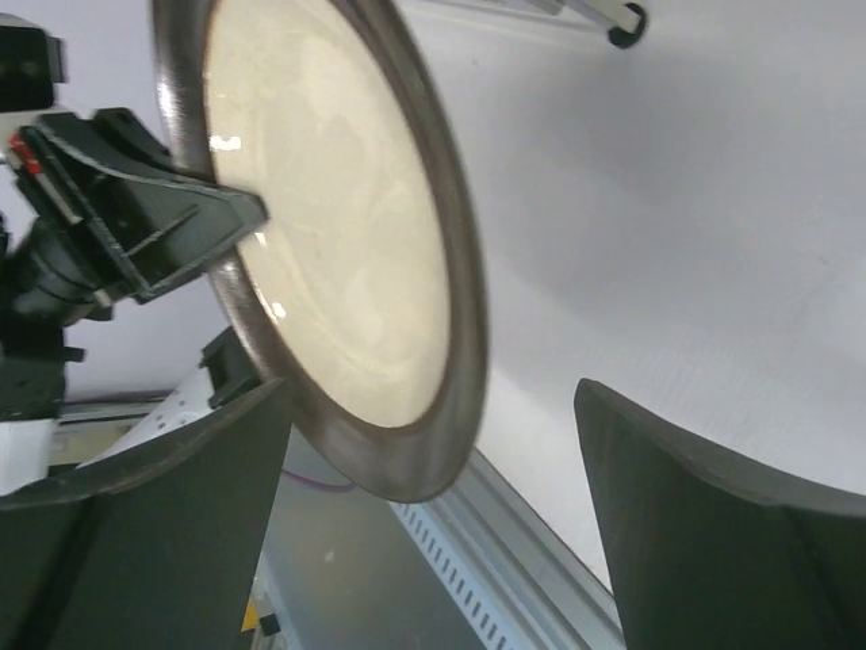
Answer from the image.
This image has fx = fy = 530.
### distance from fingertips to the grey plate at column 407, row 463? Use a full sentence.
The distance separating the grey plate from the fingertips is 5.4 centimetres.

